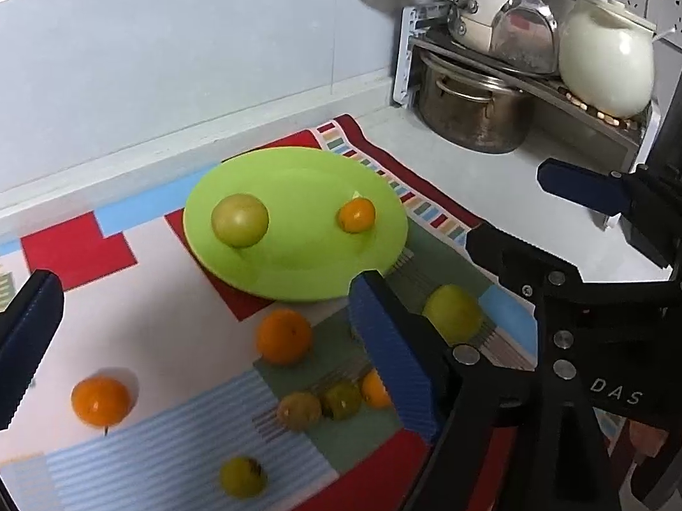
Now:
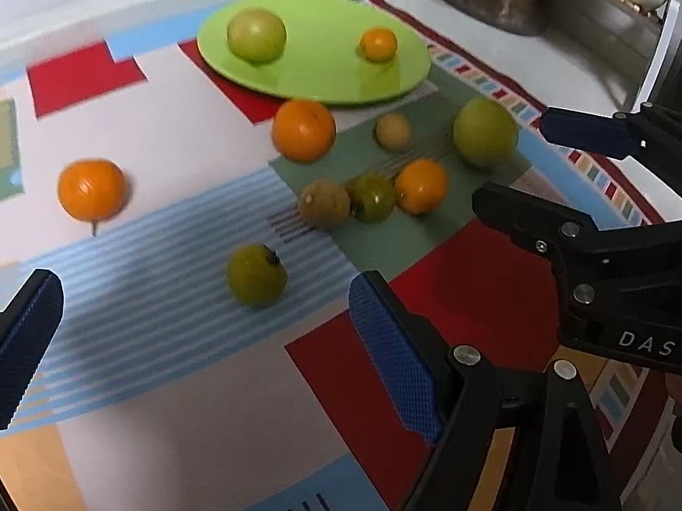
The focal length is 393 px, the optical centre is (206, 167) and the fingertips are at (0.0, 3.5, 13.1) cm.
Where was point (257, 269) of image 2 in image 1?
[243, 476]
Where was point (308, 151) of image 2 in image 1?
[287, 357]
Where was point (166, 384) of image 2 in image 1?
out of view
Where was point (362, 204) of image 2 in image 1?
[331, 412]
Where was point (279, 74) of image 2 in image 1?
[262, 260]
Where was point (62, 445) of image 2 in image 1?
out of view
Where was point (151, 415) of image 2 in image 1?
out of view
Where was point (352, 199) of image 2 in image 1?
[323, 408]
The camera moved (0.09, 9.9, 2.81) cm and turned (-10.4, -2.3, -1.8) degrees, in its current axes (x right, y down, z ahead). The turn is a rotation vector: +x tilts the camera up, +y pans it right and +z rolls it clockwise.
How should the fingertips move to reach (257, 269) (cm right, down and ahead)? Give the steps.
Same point in image 1: (243, 476)
Lens distortion: too large to triangulate
Depth by eye ≈ 17.1 cm
Right of the camera ≈ 2.3 cm
Down from the camera ≈ 4.6 cm
From the fingertips = (right, down, depth) - fingertips = (2.3, 4.6, 17.1) - (0.0, 3.5, 13.1) = (2.3, 1.1, 4.0) cm
Would the fingertips close on that exact spot? no
